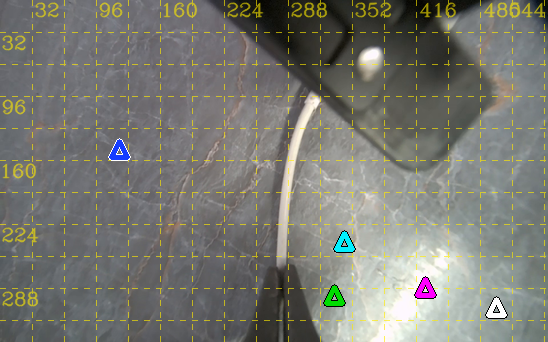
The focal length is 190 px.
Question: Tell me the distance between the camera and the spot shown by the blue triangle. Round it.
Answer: Approx. 11 centimetres.

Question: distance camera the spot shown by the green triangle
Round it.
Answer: Approx. 9 centimetres.

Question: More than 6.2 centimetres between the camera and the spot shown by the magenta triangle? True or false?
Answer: True.

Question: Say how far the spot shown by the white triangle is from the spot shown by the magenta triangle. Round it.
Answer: Approx. 3 centimetres.

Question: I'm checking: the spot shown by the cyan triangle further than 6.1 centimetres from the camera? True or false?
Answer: True.

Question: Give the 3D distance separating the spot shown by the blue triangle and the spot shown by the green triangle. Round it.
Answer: Approx. 14 centimetres.

